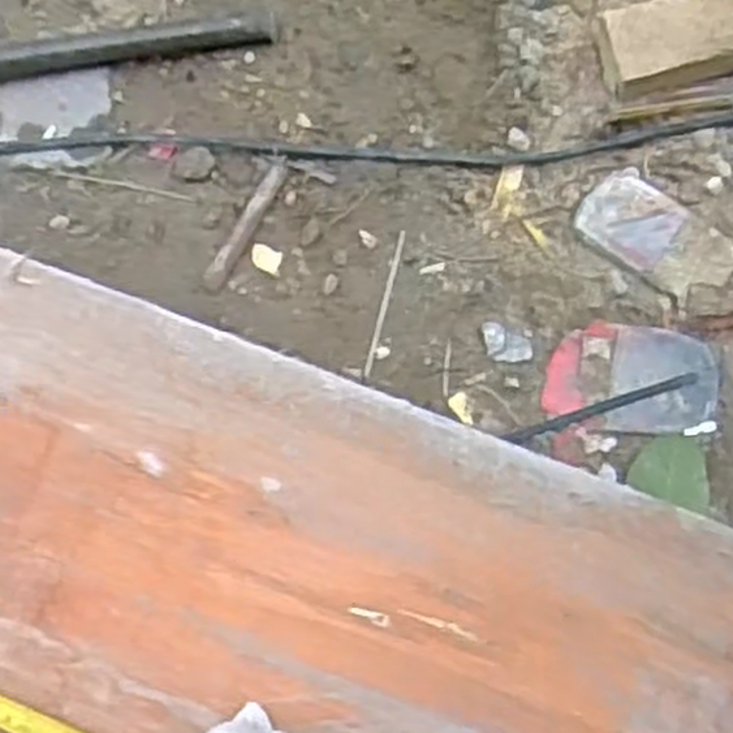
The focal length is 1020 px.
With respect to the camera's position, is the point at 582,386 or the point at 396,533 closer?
the point at 396,533

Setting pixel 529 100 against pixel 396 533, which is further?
pixel 529 100

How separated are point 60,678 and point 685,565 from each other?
0.39m

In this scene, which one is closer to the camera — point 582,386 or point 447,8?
point 582,386

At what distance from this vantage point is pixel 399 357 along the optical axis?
2.369 feet

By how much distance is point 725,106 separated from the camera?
752 mm

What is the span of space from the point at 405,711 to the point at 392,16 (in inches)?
19.99

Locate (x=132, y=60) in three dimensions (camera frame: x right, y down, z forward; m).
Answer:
(-0.173, -0.226, 0.772)

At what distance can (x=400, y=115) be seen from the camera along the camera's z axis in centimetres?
76.4

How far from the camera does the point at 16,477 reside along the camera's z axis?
674 mm

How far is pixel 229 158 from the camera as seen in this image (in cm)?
75.3

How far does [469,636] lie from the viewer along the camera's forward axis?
62.2 centimetres

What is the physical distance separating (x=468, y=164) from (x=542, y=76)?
0.09 metres

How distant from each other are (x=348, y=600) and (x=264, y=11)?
44.5cm

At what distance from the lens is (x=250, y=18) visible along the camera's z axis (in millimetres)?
760

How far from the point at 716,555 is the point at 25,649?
17.10 inches

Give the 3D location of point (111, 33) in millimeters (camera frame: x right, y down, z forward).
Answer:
(-185, -242, 761)

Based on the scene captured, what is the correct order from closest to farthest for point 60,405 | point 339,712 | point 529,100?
1. point 339,712
2. point 60,405
3. point 529,100

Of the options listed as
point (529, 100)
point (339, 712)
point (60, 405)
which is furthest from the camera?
point (529, 100)

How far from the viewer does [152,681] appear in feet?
2.06

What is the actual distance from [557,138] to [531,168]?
0.095 ft

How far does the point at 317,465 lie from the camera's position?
0.65 meters

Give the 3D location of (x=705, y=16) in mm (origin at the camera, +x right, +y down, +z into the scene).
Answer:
(242, -251, 727)
